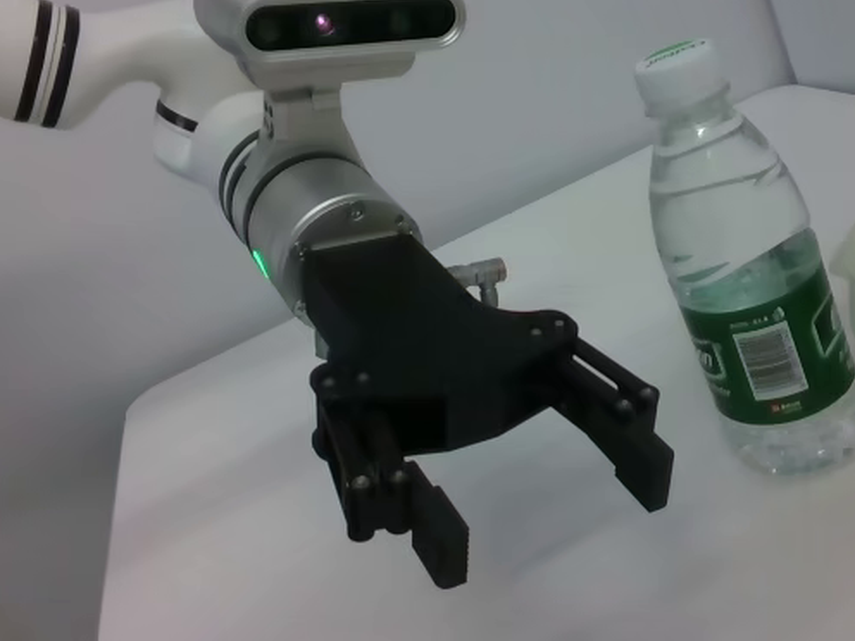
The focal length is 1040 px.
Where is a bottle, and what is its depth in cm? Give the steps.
Position in the image: (728, 211)
Edges: (672, 47), (812, 469)
Size in the image = sqrt((812 - 672)^2 + (469 - 47)^2) = 445 px
Physical size ≈ 17.8 cm
Distance = focal length * physical size / size in the image = 1040 * 17.8 / 445 = 41.6 cm
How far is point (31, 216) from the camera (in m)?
0.78
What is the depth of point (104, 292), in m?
0.81
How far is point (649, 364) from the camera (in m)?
0.55
